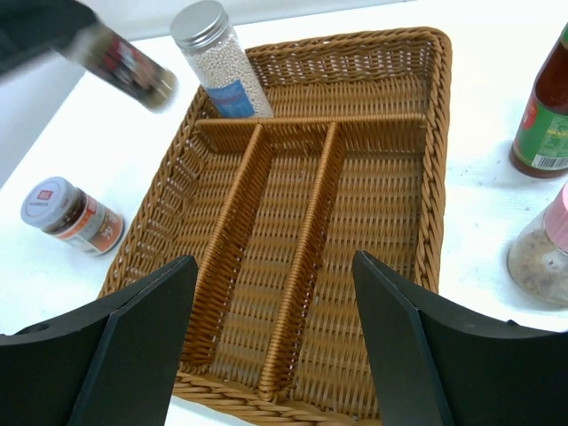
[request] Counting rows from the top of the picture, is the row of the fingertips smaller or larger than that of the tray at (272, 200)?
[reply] The row number is larger for the fingertips.
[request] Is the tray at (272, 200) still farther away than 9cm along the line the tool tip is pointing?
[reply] yes
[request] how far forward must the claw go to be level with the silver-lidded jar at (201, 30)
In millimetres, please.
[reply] 256mm or so.
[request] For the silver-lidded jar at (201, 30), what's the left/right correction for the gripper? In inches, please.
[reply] Something like 2.8in to the left.
